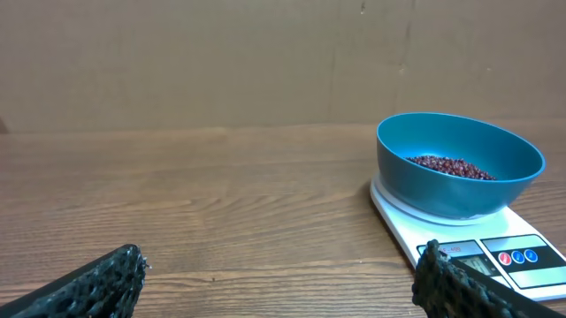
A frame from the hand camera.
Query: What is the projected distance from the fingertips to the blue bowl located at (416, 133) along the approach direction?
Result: 0.305 metres.
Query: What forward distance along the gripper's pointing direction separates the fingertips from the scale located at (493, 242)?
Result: 0.161 metres.
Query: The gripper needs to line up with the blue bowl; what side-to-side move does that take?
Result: Right 0.185 metres.
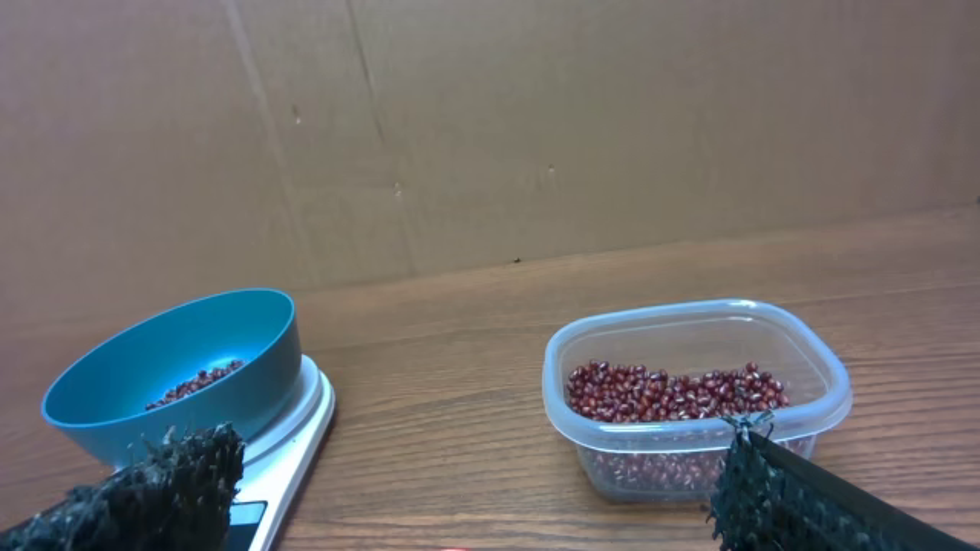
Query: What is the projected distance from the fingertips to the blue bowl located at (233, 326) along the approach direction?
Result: 0.306 metres.
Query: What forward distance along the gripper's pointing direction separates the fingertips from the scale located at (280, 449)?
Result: 0.200 metres.
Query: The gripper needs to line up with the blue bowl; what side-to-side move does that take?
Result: Left 0.226 metres.
